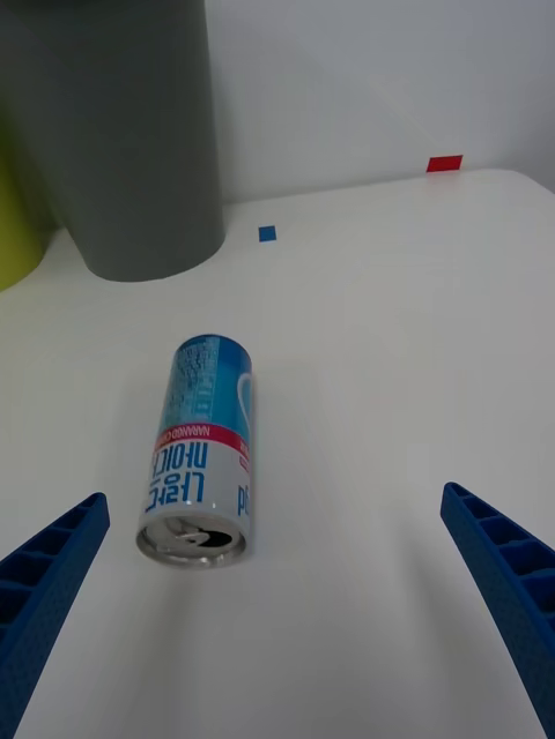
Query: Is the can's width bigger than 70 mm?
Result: Nope.
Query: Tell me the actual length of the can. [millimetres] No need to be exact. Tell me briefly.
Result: Estimated 135 mm.
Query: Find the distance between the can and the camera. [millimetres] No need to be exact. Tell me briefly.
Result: Close to 223 mm.
